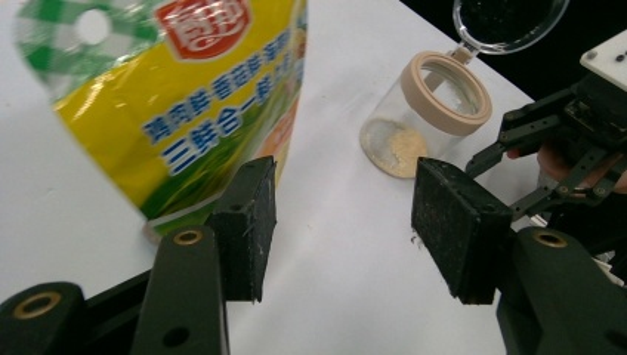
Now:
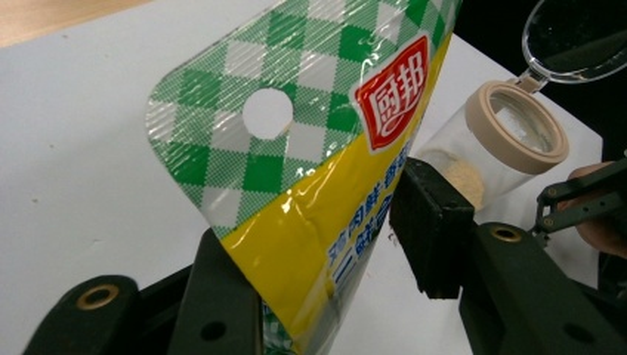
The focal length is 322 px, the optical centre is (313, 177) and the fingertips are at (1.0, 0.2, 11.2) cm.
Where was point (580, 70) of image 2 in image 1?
[505, 42]
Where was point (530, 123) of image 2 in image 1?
[463, 92]
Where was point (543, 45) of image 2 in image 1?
[474, 18]
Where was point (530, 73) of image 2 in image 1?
[463, 44]
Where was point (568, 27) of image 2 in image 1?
[495, 2]
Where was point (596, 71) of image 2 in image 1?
[517, 44]
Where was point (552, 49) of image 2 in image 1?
[482, 22]
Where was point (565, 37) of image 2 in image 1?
[493, 12]
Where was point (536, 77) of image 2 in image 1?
[469, 48]
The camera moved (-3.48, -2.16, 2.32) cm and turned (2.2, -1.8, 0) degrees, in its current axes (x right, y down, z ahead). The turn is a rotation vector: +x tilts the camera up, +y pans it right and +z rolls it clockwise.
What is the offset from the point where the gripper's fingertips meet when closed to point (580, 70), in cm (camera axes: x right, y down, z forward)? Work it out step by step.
In image 1: (505, 42)
Lens distortion: small
Corrected for the turn = (505, 42) rotated by (-2.2, 1.8, 0) degrees = (516, 54)
Shift in x = 516 − 580 = -64 px
Pixels from centre = 516 − 313 = 203 px
Depth = (focal length × move right − pixels from centre × move ahead) / shift = (322 × (-3.48) − 203 × 2.32) / (-64) = (-1120.56 − 470.96) / (-64) = -1591.52 / (-64) = 24.9 cm
Right of the camera ≈ 20.9 cm
Down from the camera ≈ -8.4 cm
Offset = (right, down, depth) − fingertips = (20.9, -8.4, 24.9) − (1.0, 0.2, 11.2) = (19.9, -8.6, 13.7) cm
Between the fingers? no
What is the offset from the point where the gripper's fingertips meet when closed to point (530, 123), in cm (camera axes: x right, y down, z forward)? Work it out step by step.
In image 1: (463, 92)
Lens distortion: small
Corrected for the turn = (463, 92) rotated by (-2.2, 1.8, 0) degrees = (474, 104)
Shift in x = 474 − 530 = -56 px
Pixels from centre = 474 − 313 = 161 px
Depth = (focal length × move right − pixels from centre × move ahead) / shift = (322 × (-3.48) − 161 × 2.32) / (-56) = (-1120.56 − 373.52) / (-56) = -1494.08 / (-56) = 26.7 cm
Right of the camera ≈ 18.2 cm
Down from the camera ≈ -4.5 cm
Offset = (right, down, depth) − fingertips = (18.2, -4.5, 26.7) − (1.0, 0.2, 11.2) = (17.2, -4.7, 15.5) cm
Between the fingers? no
